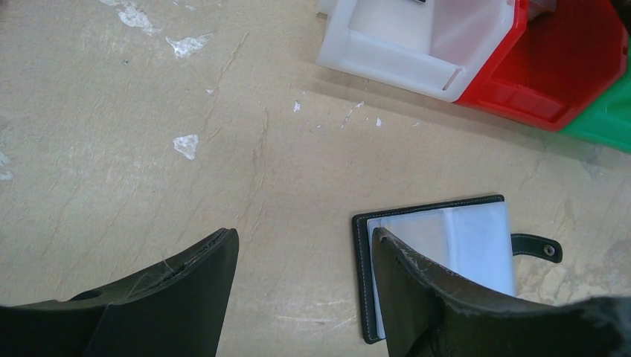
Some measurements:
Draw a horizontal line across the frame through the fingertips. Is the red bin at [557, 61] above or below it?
Above

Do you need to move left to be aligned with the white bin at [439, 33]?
Nope

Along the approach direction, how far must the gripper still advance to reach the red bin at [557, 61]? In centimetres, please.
20.4 centimetres

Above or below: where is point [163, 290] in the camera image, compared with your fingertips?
Below

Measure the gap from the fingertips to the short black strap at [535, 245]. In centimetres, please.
26.5 centimetres

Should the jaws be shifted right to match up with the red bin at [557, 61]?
Yep

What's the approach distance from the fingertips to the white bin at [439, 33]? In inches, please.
7.9 inches

